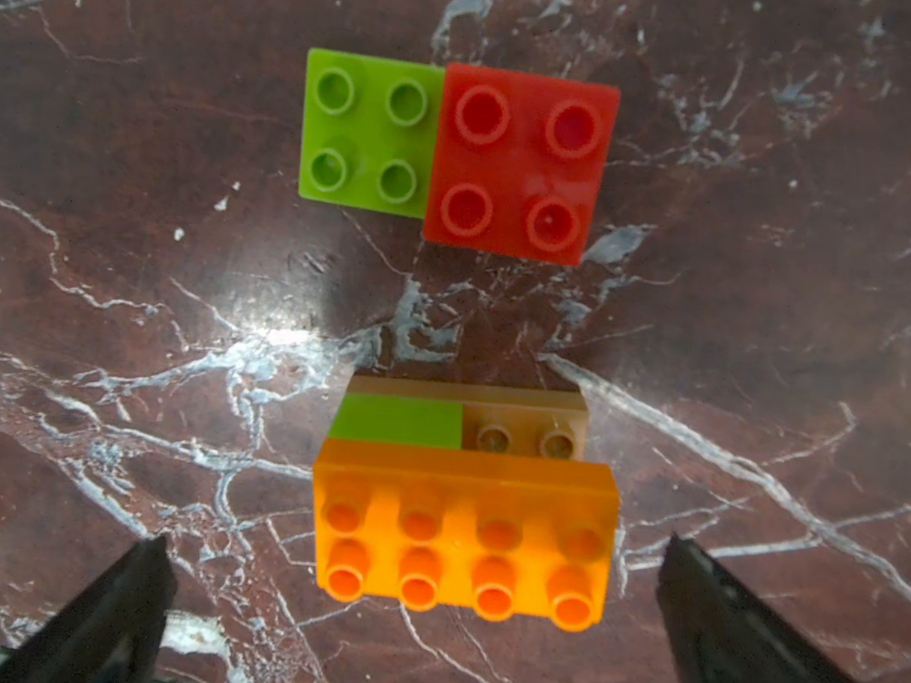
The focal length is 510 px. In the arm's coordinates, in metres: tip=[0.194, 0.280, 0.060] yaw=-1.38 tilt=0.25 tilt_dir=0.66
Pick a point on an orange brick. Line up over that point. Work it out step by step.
Orange brick: at (464, 537)
Spot straight below the gripper: (418, 534)
Gap right in the picture ≈ 0.010 m
Gap up in the picture ≈ -0.001 m
Picture right, in the arm's axes = (cos(yaw), sin(yaw)) = (cos(-1.38), sin(-1.38)) = (0.190, -0.982)
Picture up, in the arm's axes = (-sin(yaw), cos(yaw)) = (0.982, 0.190)
Move = gap right × picture right + gap up × picture up = 0.010 × (0.190, -0.982) + (-0.001) × (0.982, 0.190) = (0.001, -0.010) m
Target = tip + move = (0.194, 0.280) + (0.001, -0.010) = (0.195, 0.270) m
Distance to move = √(0.001² + (-0.010)²) = 0.010 m
Lined up before moving (within 0.02 m)? 0.010 < 0.02, so yes
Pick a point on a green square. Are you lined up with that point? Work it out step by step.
Green square: at (370, 135)
Spot straight below the gripper: (418, 534)
Gap right in the picture ≈ -0.014 m
Gap up in the picture ≈ 0.073 m
Picture right, in the arm's axes = (cos(yaw), sin(yaw)) = (cos(-1.38), sin(-1.38)) = (0.190, -0.982)
Picture up, in the arm's axes = (-sin(yaw), cos(yaw)) = (0.982, 0.190)
Move = gap right × picture right + gap up × picture up = -0.014 × (0.190, -0.982) + 0.073 × (0.982, 0.190) = (0.069, 0.028) m
Target = tip + move = (0.194, 0.280) + (0.069, 0.028) = (0.263, 0.308) m
Distance to move = √(0.069² + 0.028²) = 0.074 m
Lined up (within 0.02 m)? 0.074 ≥ 0.02, so no
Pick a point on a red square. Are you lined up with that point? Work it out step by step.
Red square: at (521, 163)
Spot straight below the gripper: (418, 534)
Gap right in the picture ≈ 0.018 m
Gap up in the picture ≈ 0.068 m
Picture right, in the arm's axes = (cos(yaw), sin(yaw)) = (cos(-1.38), sin(-1.38)) = (0.190, -0.982)
Picture up, in the arm's axes = (-sin(yaw), cos(yaw)) = (0.982, 0.190)
Move = gap right × picture right + gap up × picture up = 0.018 × (0.190, -0.982) + 0.068 × (0.982, 0.190) = (0.070, -0.005) m
Target = tip + move = (0.194, 0.280) + (0.070, -0.005) = (0.264, 0.275) m
Distance to move = √(0.070² + (-0.005)²) = 0.070 m
Lined up (within 0.02 m)? 0.070 ≥ 0.02, so no
